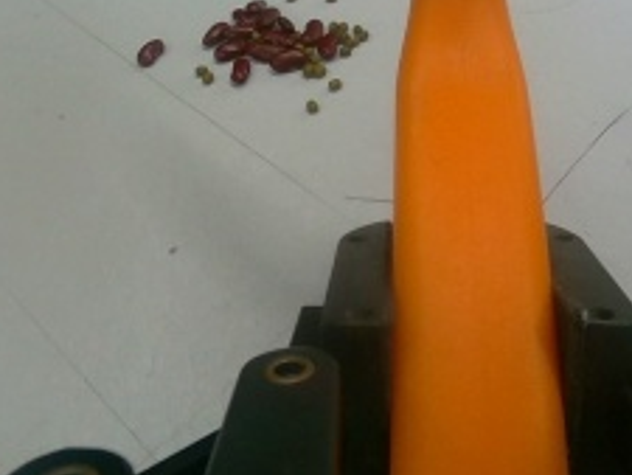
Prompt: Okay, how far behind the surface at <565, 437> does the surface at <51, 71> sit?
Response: 7.9 inches

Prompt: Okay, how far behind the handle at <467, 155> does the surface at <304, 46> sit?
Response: 6.7 inches

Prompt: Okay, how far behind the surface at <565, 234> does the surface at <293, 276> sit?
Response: 3.9 inches

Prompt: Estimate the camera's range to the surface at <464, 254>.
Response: 3.4 inches

